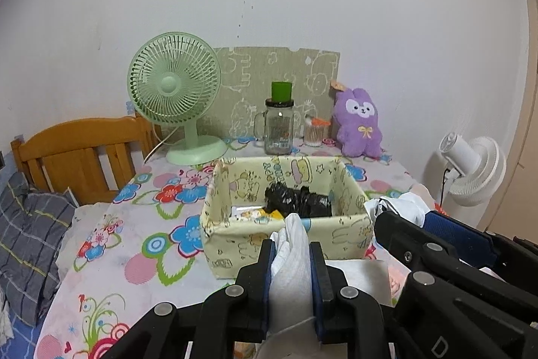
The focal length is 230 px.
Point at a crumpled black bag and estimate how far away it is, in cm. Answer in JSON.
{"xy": [297, 199], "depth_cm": 34.6}
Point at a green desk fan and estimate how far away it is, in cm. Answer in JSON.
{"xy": [177, 97], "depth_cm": 41.3}
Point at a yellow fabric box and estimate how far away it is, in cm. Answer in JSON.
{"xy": [241, 225], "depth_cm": 22.1}
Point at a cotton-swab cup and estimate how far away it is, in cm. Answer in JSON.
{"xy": [316, 133], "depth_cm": 64.4}
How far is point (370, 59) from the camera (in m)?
0.62
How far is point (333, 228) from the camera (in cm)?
23.8
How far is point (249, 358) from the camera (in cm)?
18.8
